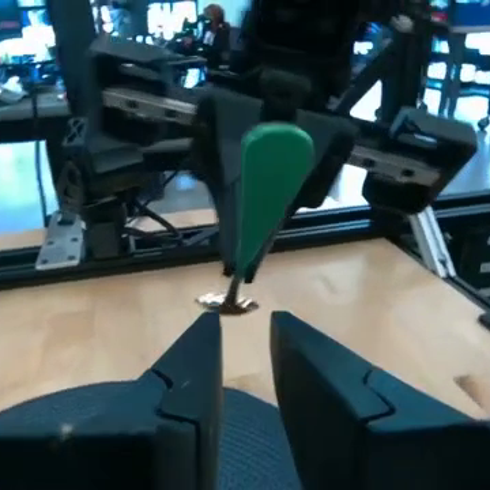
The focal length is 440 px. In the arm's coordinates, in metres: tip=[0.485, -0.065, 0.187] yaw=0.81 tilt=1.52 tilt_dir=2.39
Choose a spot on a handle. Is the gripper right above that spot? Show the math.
Handle: at (272, 170)
Going straight down, the gripper lands: below the image
Error right in the image: about 0.010 m
Error up in the image: about 0.021 m
Image right, in the arm's axes = (cos(yaw), sin(yaw)) = (cos(0.81), sin(0.81)) = (0.689, 0.724)
Image up, in the arm's axes = (-sin(yaw), cos(yaw)) = (-0.724, 0.689)
Move = error right * image right + error up * image up = 0.010 * (0.689, 0.724) + 0.021 * (-0.724, 0.689) = (-0.008, 0.022) m
Target = tip + move = (0.485, -0.065) + (-0.008, 0.022) = (0.477, -0.043) m
Length of the move = sqrt((-0.008)^2 + 0.022^2) = 0.023 m
Lined up (within 0.02 m)? 0.023 >= 0.02, so no
